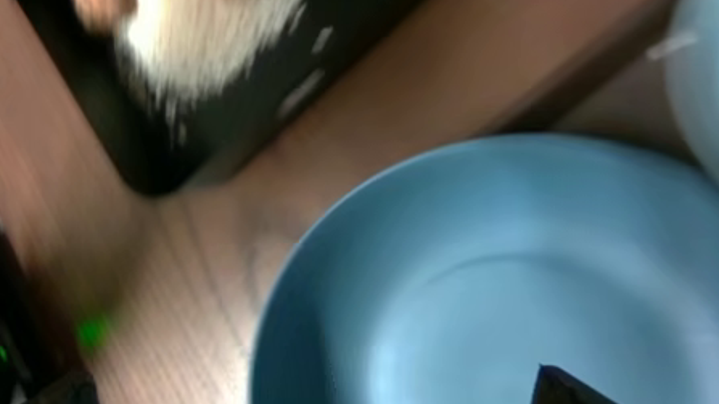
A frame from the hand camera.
how about pixel (549, 387), is it farther than 19 cm from the camera
Reply YES or NO.
Answer:
NO.
Find out if pixel (127, 41) is farther than 14 cm from the camera
Reply YES or NO.
Answer:
YES.
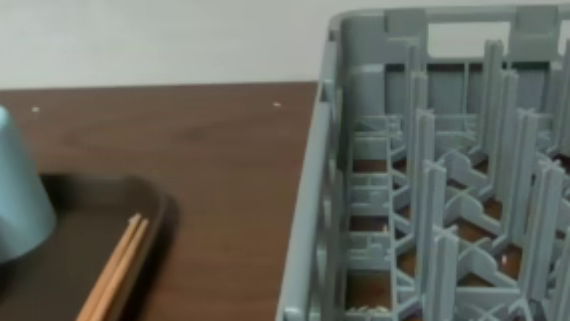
how about pixel (198, 202), is it farther than 70 cm from the camera
Reply YES or NO.
Answer:
NO.
Find out if pixel (182, 202) is farther than 20 cm from the camera
Reply YES or NO.
Answer:
YES.
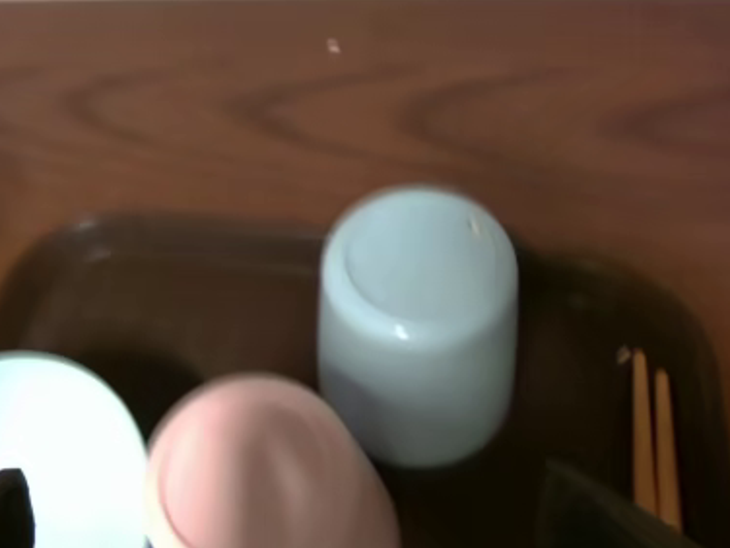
how about pixel (224, 455), is it farther than 8.3 cm from the camera
Reply YES or NO.
Answer:
YES.
Find out if pixel (470, 125) is farther than 10 cm from the camera
Reply YES or NO.
Answer:
YES.
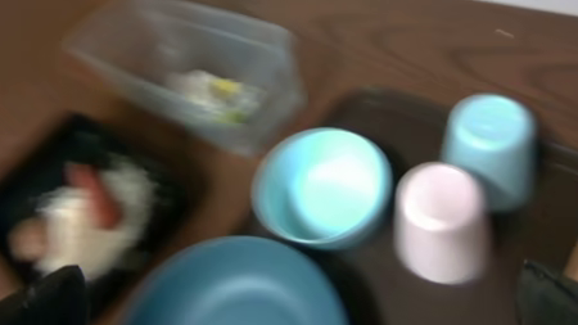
how about pixel (321, 17), is it farther than 30 cm from the camera
Reply YES or NO.
Answer:
YES.
Find out if pixel (195, 8) is farther than 72 cm from the camera
Reply YES or NO.
Answer:
NO.
